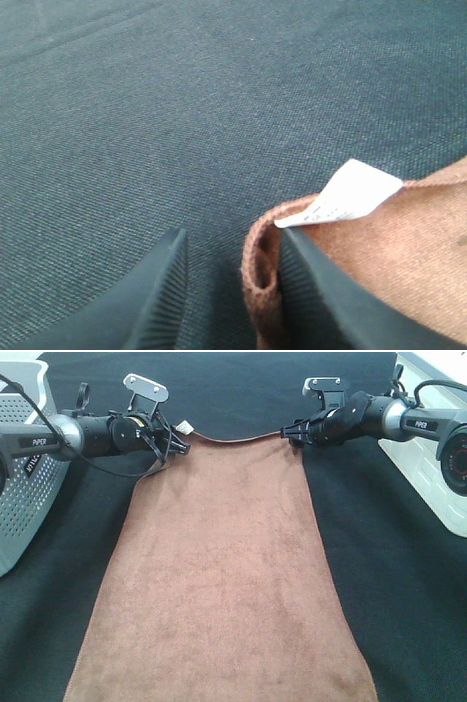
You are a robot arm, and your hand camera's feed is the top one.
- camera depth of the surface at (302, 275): 92 mm
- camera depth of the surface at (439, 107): 194 mm
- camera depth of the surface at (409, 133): 188 mm
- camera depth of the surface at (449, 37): 230 mm
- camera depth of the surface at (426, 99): 200 mm
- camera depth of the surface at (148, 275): 86 mm
